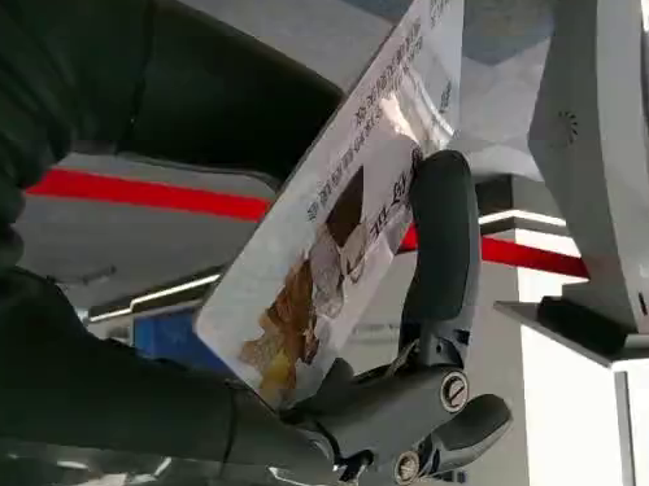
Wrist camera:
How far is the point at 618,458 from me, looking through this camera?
Somewhere near 133.5 inches.
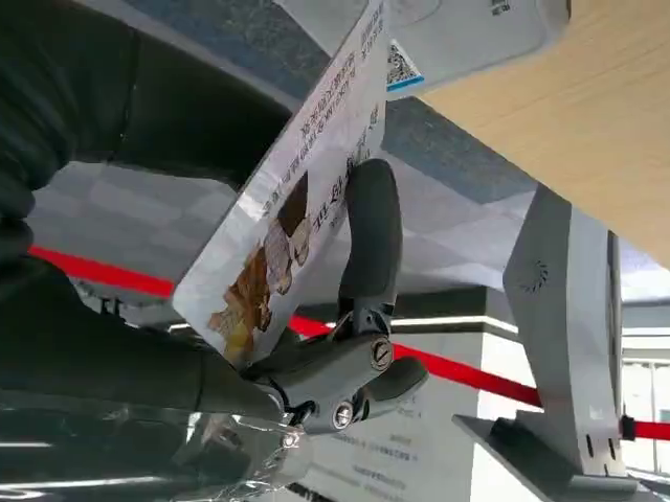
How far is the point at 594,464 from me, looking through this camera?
Somewhere near 39.1 inches.
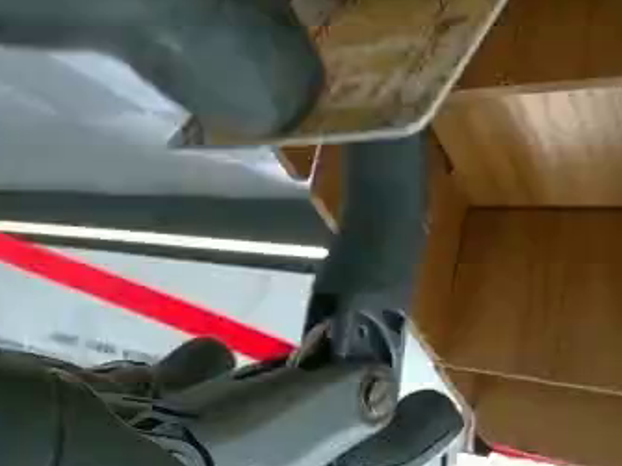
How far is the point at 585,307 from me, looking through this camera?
Somewhere near 8.8 inches.
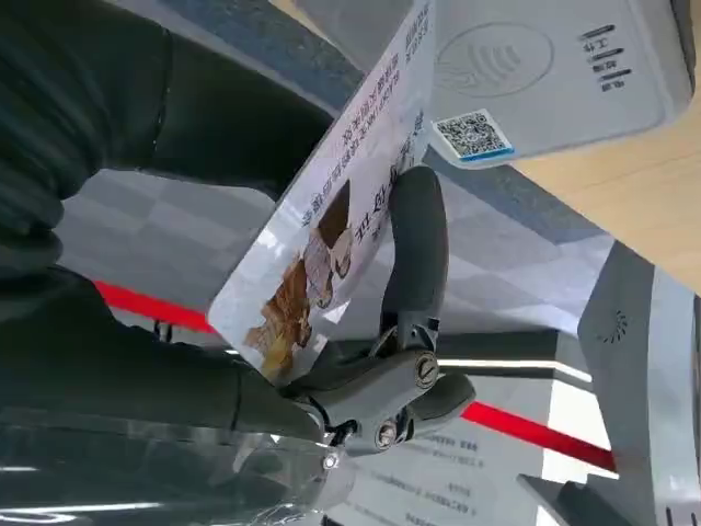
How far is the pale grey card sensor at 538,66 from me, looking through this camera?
Somewhere near 5.1 inches.
